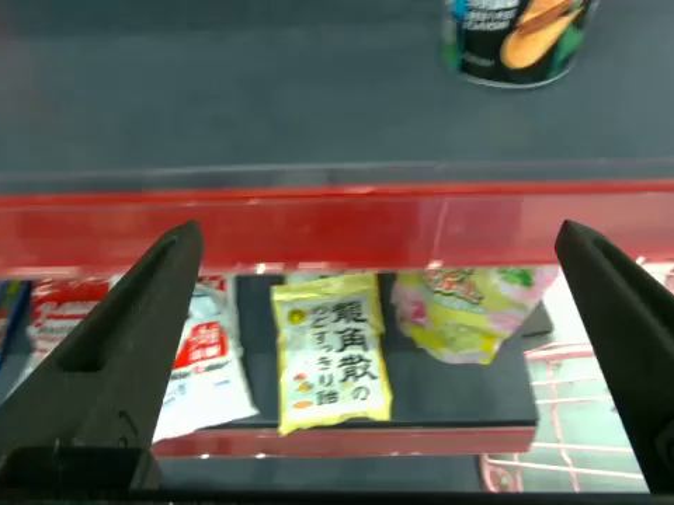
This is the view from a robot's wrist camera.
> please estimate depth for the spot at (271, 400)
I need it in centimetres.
The distance from the camera to the spot at (271, 400) is 53 centimetres.
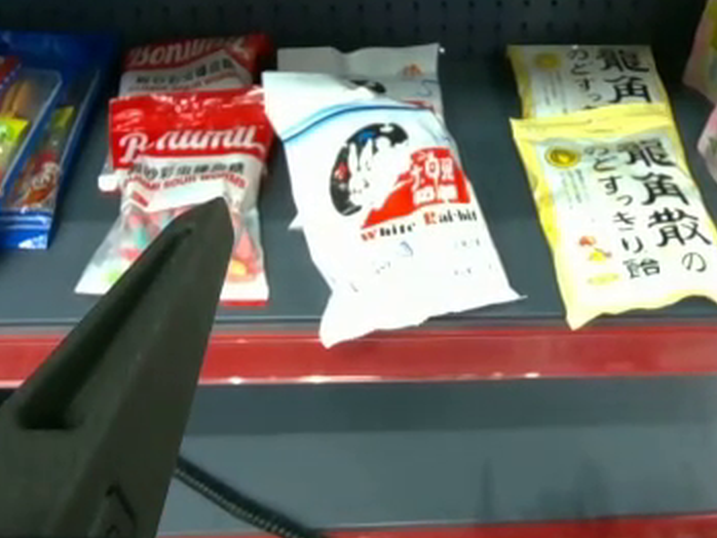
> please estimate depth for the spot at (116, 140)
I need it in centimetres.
The distance from the camera to the spot at (116, 140) is 52 centimetres.
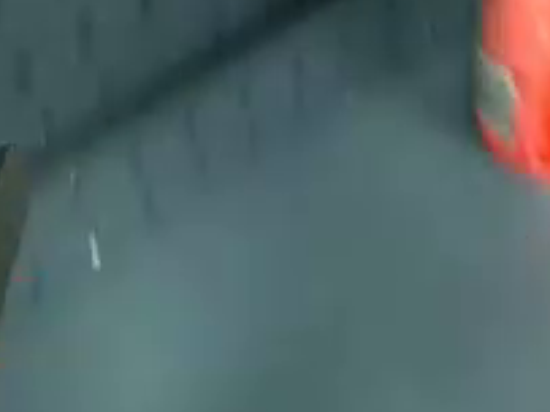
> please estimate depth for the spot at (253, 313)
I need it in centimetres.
The distance from the camera to the spot at (253, 313) is 34 centimetres.
